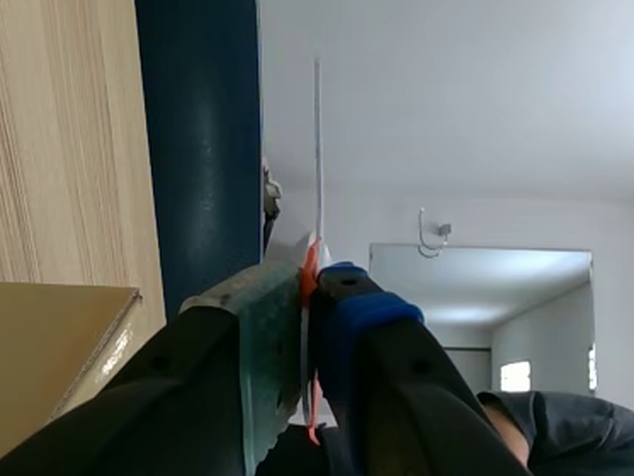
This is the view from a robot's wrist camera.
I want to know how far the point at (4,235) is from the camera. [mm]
roughly 336 mm
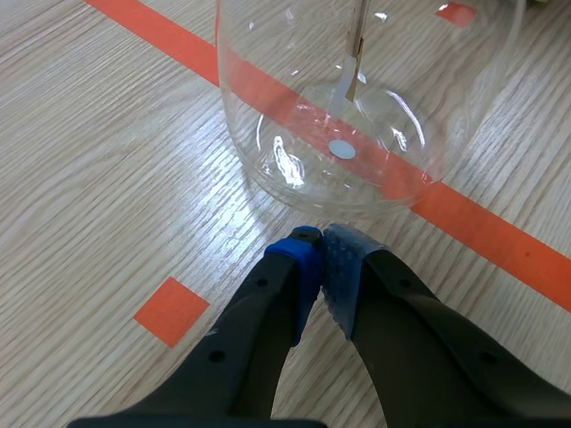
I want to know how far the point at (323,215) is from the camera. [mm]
roughly 155 mm
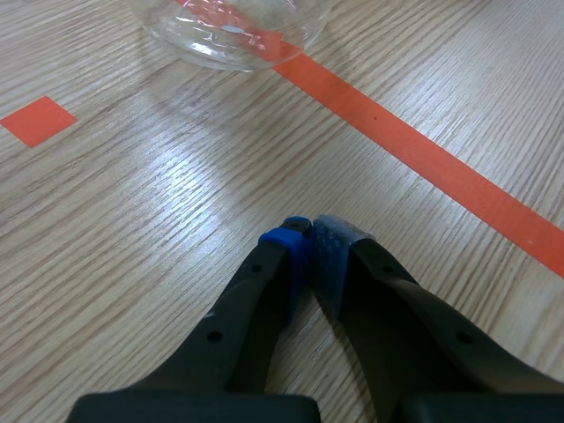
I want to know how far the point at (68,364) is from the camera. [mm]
roughly 104 mm
